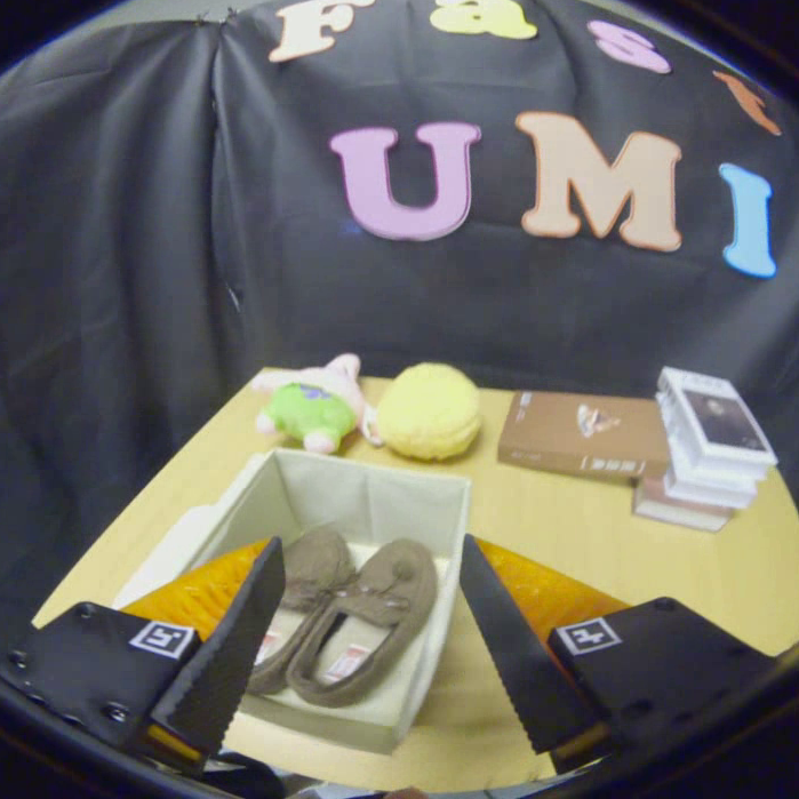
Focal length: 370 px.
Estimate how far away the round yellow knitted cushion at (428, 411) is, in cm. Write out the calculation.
Physical size ≈ 15.0 cm
Edge pixels: (377, 411), (478, 411)
Size in the image = 478 - 377 = 101 px
Depth = focal length × physical size / size in the image = 370 × 15.0 / 101 = 55.0 cm
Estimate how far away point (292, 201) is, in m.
0.762
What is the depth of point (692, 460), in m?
0.412
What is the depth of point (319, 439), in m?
0.544
